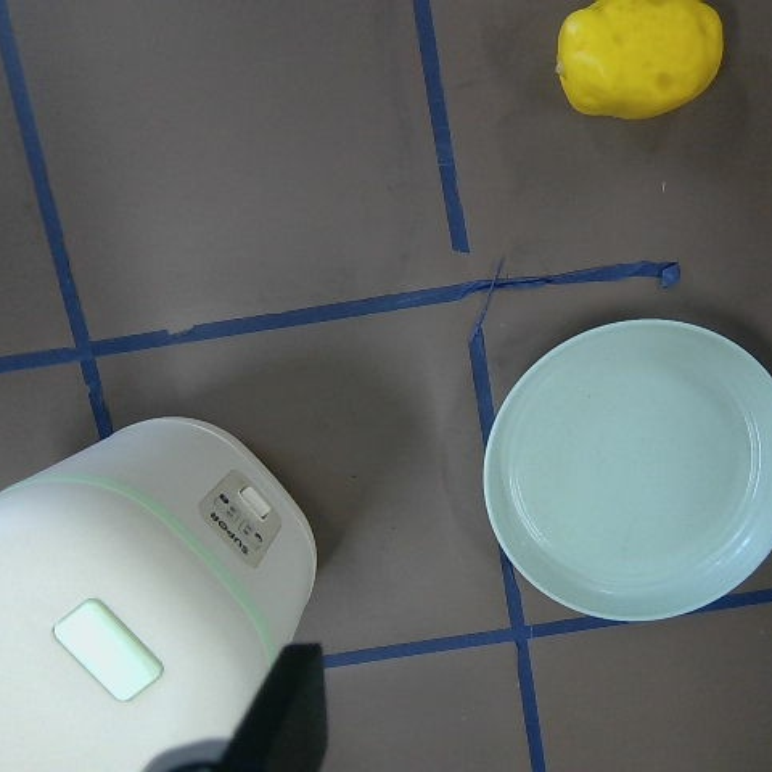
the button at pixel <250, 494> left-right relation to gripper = left
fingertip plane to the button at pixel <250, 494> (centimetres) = 25
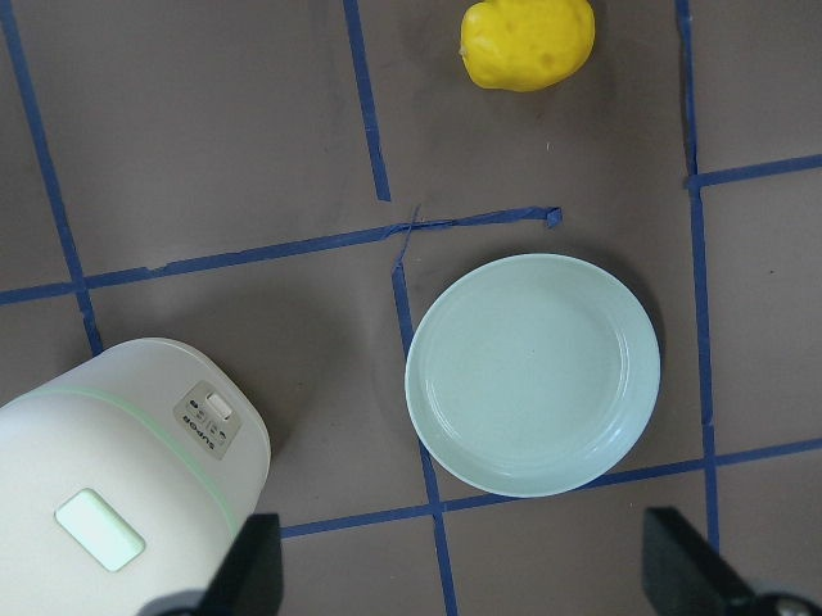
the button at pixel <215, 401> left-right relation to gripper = left
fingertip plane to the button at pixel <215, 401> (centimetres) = 24
